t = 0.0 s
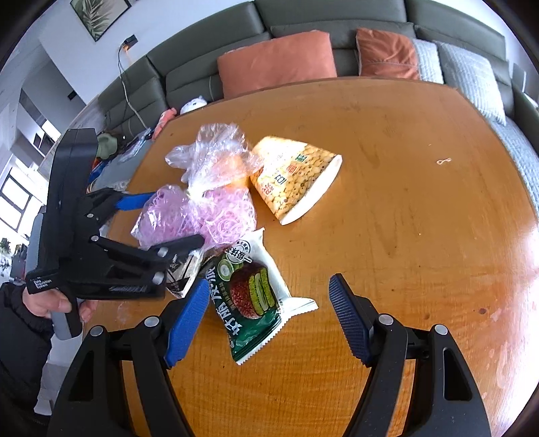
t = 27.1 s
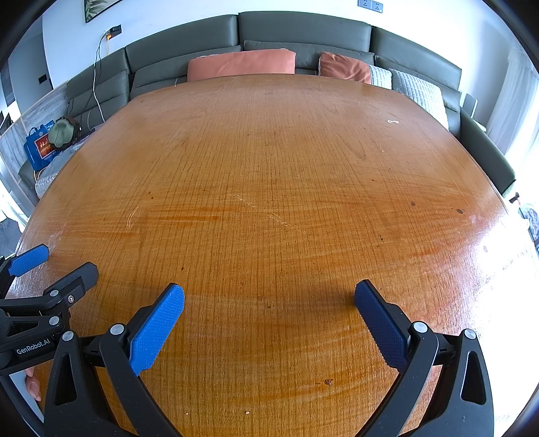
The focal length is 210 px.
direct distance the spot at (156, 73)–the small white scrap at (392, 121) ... 126.9 centimeters
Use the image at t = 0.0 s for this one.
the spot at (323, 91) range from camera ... 32.3 centimeters
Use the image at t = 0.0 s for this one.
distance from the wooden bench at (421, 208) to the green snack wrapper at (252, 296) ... 18.2 centimeters
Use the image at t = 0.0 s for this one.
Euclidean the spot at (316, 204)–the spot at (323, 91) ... 25.5 centimeters
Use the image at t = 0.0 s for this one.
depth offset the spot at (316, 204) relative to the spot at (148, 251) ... 7.1 centimeters
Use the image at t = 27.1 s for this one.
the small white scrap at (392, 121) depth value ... 25.9 centimeters
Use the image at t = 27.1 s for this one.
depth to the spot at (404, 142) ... 22.1 centimeters
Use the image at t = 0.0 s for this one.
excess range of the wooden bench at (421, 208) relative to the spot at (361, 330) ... 10.1 centimeters
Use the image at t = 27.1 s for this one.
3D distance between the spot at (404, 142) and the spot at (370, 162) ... 9.8 centimeters
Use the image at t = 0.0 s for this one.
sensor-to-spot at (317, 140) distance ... 25.6 centimeters
